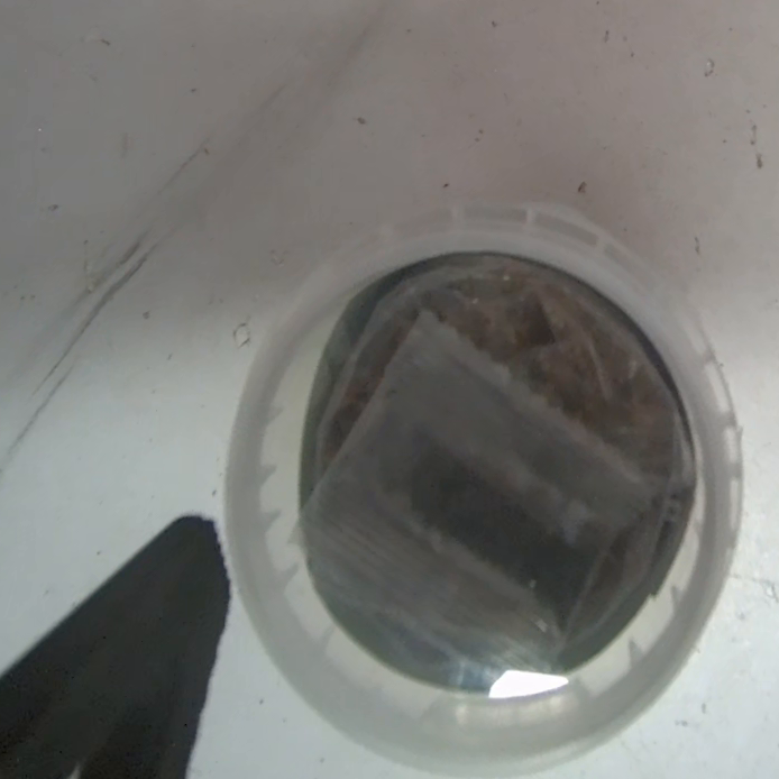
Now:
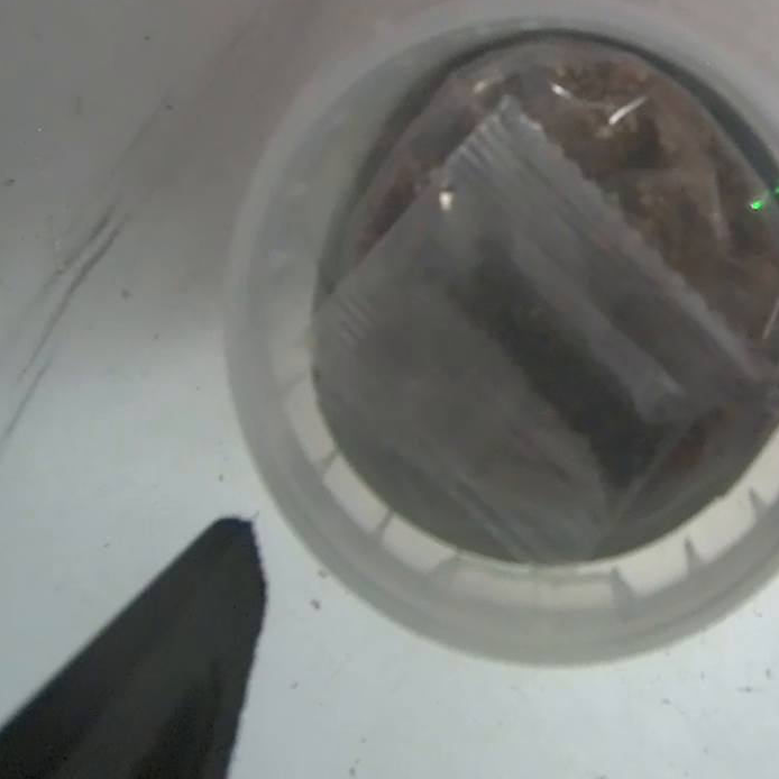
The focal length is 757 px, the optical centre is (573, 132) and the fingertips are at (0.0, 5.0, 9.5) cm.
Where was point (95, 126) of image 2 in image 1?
[138, 163]
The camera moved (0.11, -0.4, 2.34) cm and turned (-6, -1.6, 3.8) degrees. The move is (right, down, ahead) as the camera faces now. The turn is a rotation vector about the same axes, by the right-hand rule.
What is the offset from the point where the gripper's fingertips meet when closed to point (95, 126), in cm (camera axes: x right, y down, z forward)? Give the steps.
In image 1: (138, 163)
Lens distortion: small
Corrected for the turn = (138, 163) rotated by (6, 1.6, -3.8) degrees = (166, 111)
Shift in x = 166 - 95 = 71 px
Pixels from centre = 166 - 573 = -407 px
Depth = (focal length · move right - pixels from centre · move ahead) / shift = (757 · 0.11 - (-407) · 2.34) / 71 = (83.27 - (-952.38)) / 71 = 1035.65 / 71 = 14.6 cm
Right of the camera = (x - centre x) · depth / focal length = (95 - 573) · 14.6 / 757 = -9.2 cm
Down from the camera = (y - centre y) · depth / focal length = (126 - 132) · 14.6 / 757 = -0.1 cm
From the fingertips = (right, down, depth) - fingertips = (-9.2, -0.1, 14.6) - (0.0, 5.0, 9.5) = (-9.2, -5.1, 5.1) cm
Between the fingers? no
